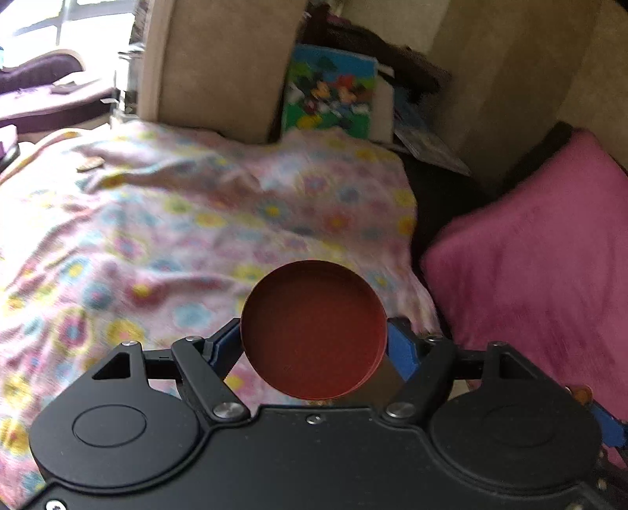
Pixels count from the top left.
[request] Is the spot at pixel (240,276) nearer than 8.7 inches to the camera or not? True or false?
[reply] False
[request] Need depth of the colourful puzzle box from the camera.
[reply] 28.3 inches
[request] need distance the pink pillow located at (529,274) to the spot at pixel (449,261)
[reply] 7.0 inches
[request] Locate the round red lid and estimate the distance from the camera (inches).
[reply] (314,332), 5.6 inches
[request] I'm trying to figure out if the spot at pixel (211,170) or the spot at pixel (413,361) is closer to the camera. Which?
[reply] The spot at pixel (413,361)
